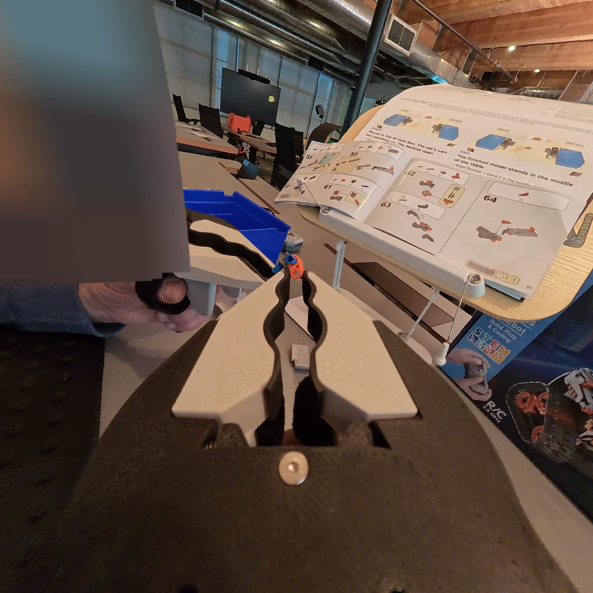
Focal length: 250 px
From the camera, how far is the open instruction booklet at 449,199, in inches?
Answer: About 11.6 inches.
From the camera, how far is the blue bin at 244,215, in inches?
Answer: About 22.3 inches.
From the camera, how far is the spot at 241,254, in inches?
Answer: About 7.3 inches.
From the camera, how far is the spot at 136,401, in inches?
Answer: About 2.6 inches.
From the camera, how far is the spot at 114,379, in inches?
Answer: About 10.3 inches.
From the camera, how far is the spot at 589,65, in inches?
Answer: About 157.9 inches.
